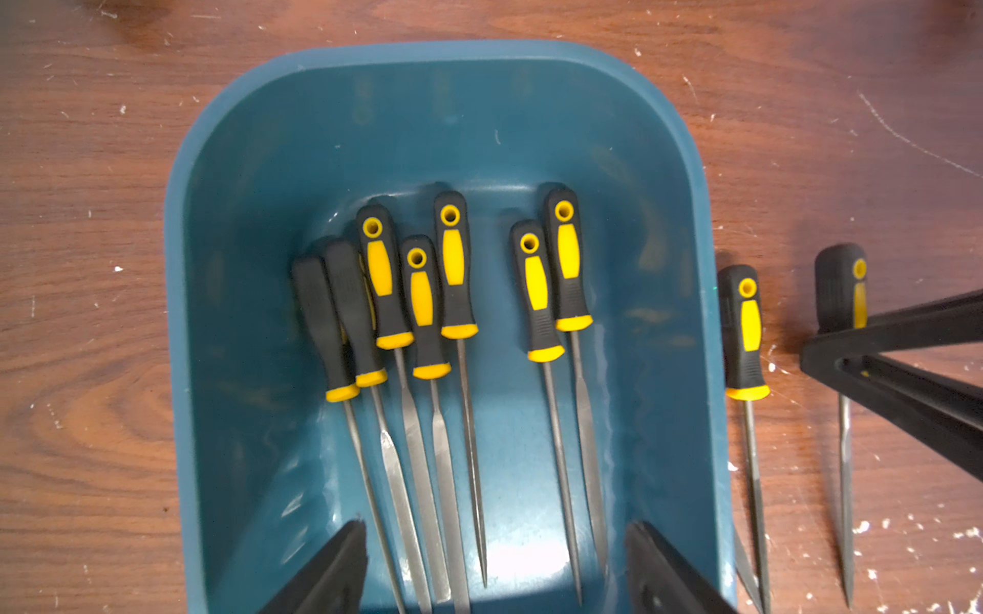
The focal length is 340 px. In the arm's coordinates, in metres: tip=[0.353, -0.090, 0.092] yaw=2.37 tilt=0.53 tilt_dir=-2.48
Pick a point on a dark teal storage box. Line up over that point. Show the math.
Dark teal storage box: at (336, 126)
Where the gripper would land: (480, 451)
Gap right in the image ≈ -0.053 m
Gap up in the image ≈ 0.120 m
Image right, in the arm's axes = (cos(yaw), sin(yaw)) = (cos(2.37), sin(2.37)) = (-0.717, 0.697)
Image up, in the arm's axes = (-sin(yaw), cos(yaw)) = (-0.697, -0.717)
Move = gap right × image right + gap up × image up = -0.053 × (-0.717, 0.697) + 0.120 × (-0.697, -0.717) = (-0.046, -0.123) m
Target = tip + move = (0.353, -0.090) + (-0.046, -0.123) = (0.307, -0.213) m
Length of the move = √((-0.046)² + (-0.123)²) = 0.131 m
Lined up already (within 0.02 m)? 0.131 ≥ 0.02, so no
